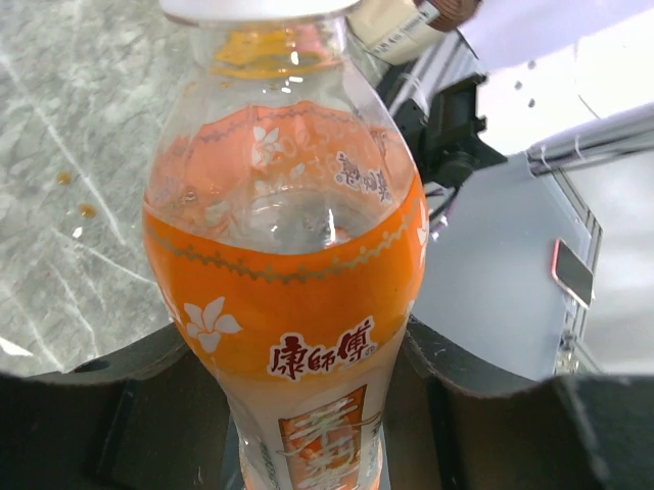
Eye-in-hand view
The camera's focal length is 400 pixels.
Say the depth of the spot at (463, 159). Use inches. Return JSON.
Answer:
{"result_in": 14.6}
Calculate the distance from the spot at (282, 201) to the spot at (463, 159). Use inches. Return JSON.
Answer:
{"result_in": 13.6}
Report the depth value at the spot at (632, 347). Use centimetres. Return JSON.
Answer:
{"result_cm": 99.8}
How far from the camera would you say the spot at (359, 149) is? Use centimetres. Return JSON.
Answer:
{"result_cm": 6.8}
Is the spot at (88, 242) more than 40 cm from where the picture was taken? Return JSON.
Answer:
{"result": false}
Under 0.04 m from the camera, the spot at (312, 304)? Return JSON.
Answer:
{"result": false}
